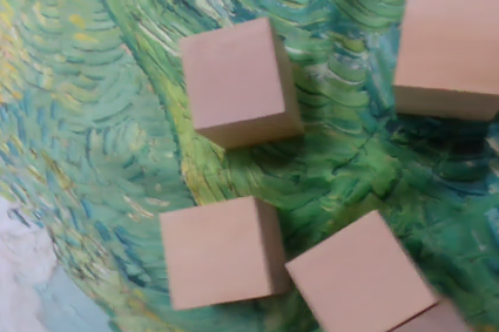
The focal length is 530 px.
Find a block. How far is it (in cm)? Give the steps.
Pixel: (235, 59)
Endpoints: (228, 27), (252, 144)
Span in pixels = sqrt((252 - 228)^2 + (144 - 27)^2) = 119 px
Real span ≈ 7.7 cm
Depth = focal length * real span / span in pixels = 530 * 7.7 / 119 = 34.3 cm
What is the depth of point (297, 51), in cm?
36.9
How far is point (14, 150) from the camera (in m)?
0.411
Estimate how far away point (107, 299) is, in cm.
38.0
